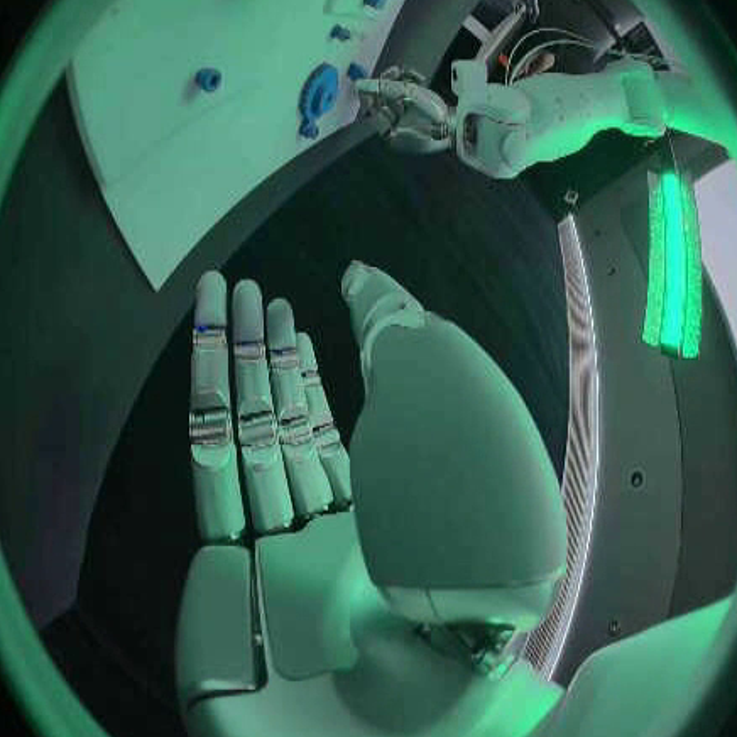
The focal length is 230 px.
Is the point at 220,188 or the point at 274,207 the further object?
the point at 274,207

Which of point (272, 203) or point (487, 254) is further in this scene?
point (487, 254)

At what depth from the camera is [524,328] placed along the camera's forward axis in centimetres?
102.7

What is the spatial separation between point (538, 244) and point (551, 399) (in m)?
1.096

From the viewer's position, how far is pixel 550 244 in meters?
1.622

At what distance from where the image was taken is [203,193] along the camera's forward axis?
0.159 metres

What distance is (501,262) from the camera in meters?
1.063

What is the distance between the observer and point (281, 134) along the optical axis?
204 millimetres

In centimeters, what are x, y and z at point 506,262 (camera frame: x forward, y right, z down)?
(108.3, 76.1, -47.5)

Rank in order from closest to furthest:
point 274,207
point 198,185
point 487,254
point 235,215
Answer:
point 198,185
point 235,215
point 274,207
point 487,254

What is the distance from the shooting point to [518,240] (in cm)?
125.2

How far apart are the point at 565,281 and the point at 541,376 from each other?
1.268 metres

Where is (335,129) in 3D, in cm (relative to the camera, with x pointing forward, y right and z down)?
(29.7, -5.4, -31.5)

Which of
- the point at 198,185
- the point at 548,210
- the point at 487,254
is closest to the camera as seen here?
the point at 198,185

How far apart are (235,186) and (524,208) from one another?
221.3 cm

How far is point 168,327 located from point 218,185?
148mm

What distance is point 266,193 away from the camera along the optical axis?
0.912 feet

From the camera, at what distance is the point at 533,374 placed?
3.220 ft

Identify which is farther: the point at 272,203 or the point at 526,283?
the point at 526,283

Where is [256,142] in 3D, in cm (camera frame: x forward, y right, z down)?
(18.0, -11.8, -19.1)

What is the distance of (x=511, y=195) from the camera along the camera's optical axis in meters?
1.448

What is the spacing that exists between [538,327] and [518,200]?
1.066 m

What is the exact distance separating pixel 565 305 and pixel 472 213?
1.160 metres
